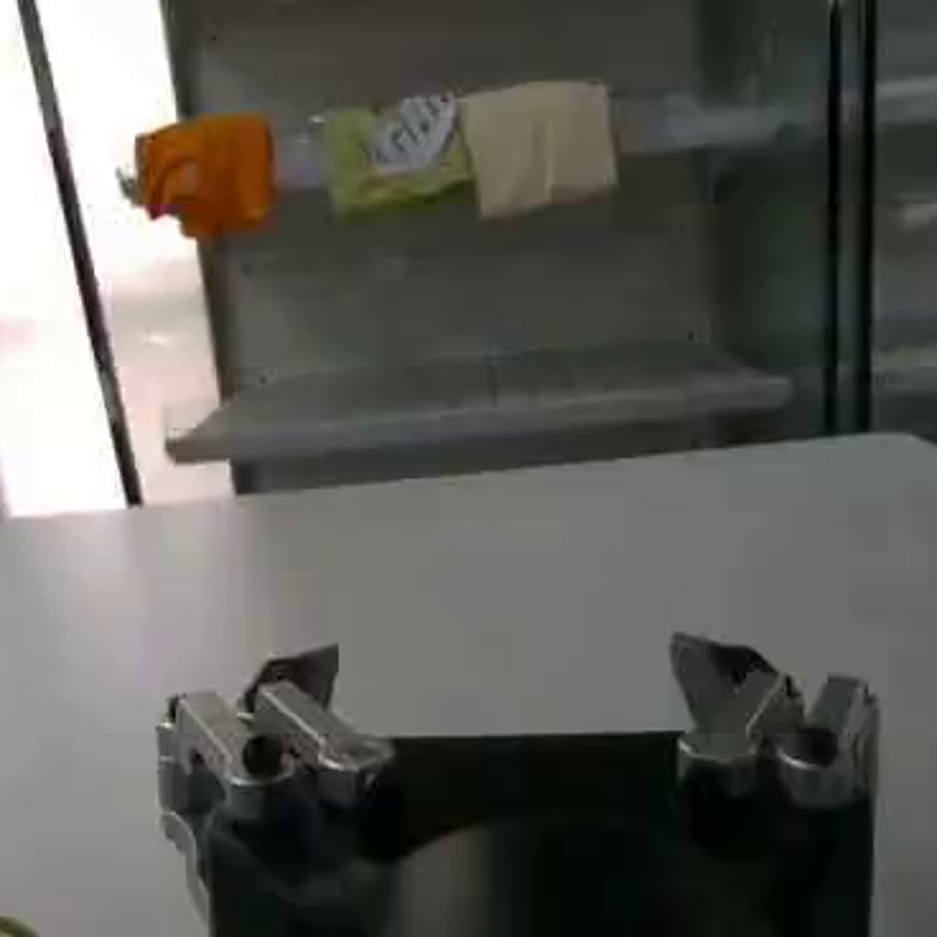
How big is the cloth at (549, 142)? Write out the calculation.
True size ≈ 18.4 cm
Endpoints: (473, 158), (610, 131)
Size in pixels = √((610 − 473)² + (158 − 131)²) = 140 px
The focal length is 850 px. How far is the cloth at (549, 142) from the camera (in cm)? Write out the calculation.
Distance from the camera = focal length × true size ÷ size in pixels = 850 × 18.4 ÷ 140 = 111.7 cm
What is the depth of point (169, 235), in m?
1.69
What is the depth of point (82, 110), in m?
1.65
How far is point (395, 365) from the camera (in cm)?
155.7
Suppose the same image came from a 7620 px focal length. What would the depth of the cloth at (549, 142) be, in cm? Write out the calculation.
Distance from the camera = focal length × true size ÷ size in pixels = 7620 × 18.4 ÷ 140 = 1001.5 cm
